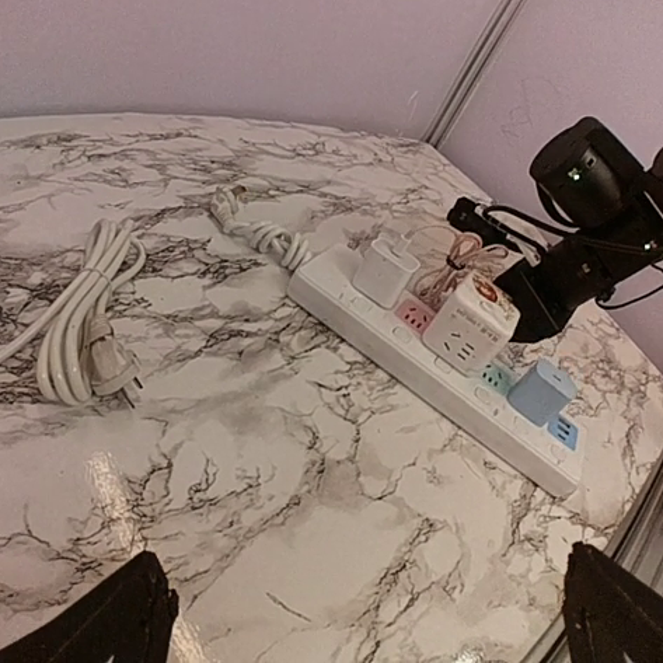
Need to move the gripper away from the strip near (339,292) — which way sideways should it go?
[A] left
[B] right

[B] right

Toward the plug near (473,324): must the strip near (339,292) shift left or right in the frame?
[A] right
[B] left

[A] right

Assess: does a 11 centimeters forward motion of the gripper leave the fingertips short of the plug near (473,324)?
[A] No
[B] Yes

[B] Yes

Would going 50 centimeters forward leave the gripper's fingertips short of the strip near (339,292)?
[A] No
[B] Yes

[A] No

